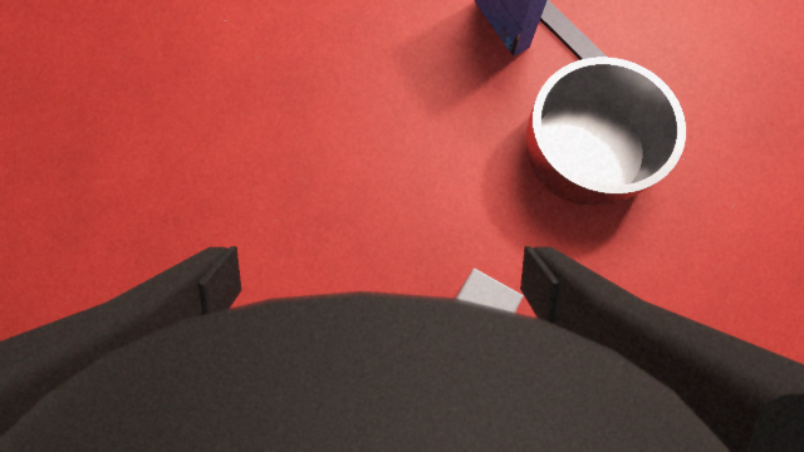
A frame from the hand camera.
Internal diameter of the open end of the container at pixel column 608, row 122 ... 0.076 meters
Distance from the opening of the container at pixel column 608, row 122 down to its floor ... 0.034 meters
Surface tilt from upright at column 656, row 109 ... 3 degrees
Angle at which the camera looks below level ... 75 degrees
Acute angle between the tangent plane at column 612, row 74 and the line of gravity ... 2 degrees
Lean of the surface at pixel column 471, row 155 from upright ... 90 degrees
